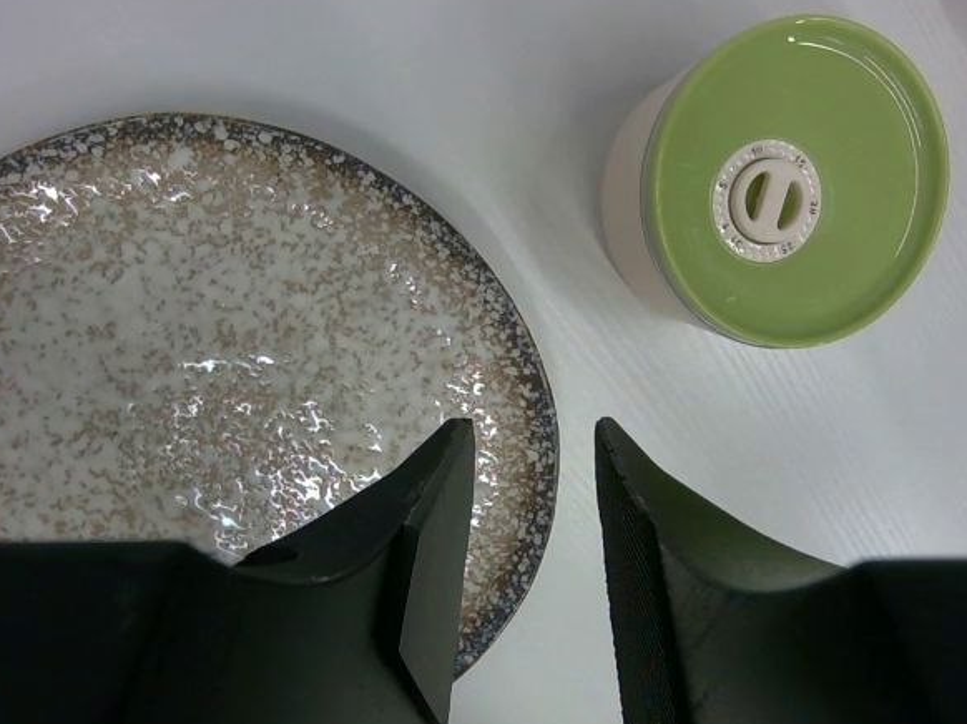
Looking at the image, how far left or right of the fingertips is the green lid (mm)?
right by 94 mm
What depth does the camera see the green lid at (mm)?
~229 mm
